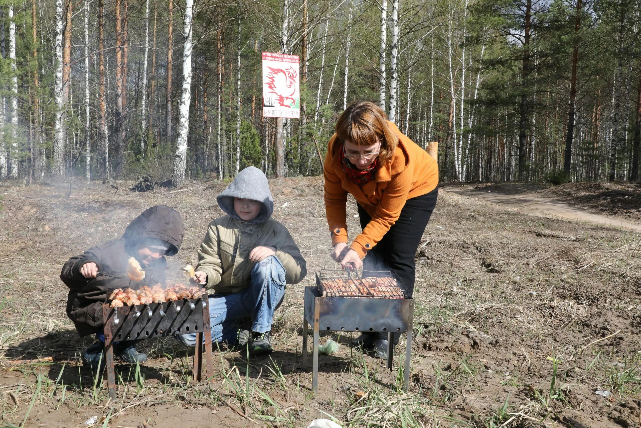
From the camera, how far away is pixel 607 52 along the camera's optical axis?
18.9m

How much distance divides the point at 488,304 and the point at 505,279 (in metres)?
1.00

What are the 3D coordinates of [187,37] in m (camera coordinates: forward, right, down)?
(12.95, -3.73, -4.92)

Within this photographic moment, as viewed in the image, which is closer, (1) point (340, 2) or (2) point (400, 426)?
(2) point (400, 426)

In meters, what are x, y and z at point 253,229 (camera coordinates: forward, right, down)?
(3.33, -0.49, 0.11)

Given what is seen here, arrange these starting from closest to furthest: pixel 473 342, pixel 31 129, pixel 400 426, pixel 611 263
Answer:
pixel 400 426 < pixel 473 342 < pixel 611 263 < pixel 31 129

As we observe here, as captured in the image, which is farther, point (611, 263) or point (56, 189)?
point (56, 189)

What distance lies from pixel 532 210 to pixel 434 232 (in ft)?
19.4

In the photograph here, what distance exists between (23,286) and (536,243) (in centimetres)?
661

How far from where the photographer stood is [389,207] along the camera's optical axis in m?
2.95

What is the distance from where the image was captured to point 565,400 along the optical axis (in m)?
2.57

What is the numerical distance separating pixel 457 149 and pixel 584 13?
10.0m

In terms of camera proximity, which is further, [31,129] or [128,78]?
[128,78]

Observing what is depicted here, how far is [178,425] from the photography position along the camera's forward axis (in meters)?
2.28

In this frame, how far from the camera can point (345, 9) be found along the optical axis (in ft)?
66.4

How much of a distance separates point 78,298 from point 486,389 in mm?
2551

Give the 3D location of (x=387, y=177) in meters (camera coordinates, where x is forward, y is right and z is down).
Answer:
(2.84, 0.41, -0.22)

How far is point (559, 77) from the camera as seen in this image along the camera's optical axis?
19.2 metres

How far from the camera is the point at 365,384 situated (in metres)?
2.76

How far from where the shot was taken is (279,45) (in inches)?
716

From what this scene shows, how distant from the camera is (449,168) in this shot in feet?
96.2

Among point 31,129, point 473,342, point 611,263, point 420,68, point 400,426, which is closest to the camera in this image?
point 400,426

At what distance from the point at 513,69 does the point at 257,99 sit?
14802mm
